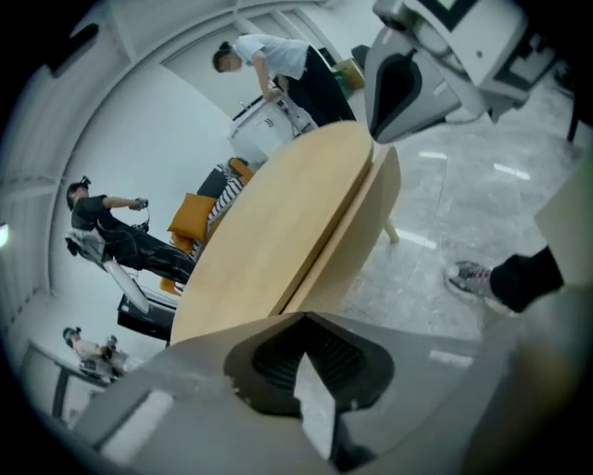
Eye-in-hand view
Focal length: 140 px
If I'm looking through this camera, how far away is the point at (279,218)?
[a] 1881 millimeters
[b] 243 millimeters
[c] 480 millimeters
[d] 950 millimeters
[b] 243 millimeters
Is the point at (235,139) nearer the camera than the point at (386,259), or is it the reverse?
[a] the point at (386,259)
[b] the point at (235,139)
[a] the point at (386,259)
At what distance from the camera does the point at (354,338) appear?
[a] 28 millimeters
[b] 61 millimeters
[b] 61 millimeters
What's the distance to the point at (229,186) from the camera position?
[a] 1376 millimeters
[b] 906 millimeters
[a] 1376 millimeters
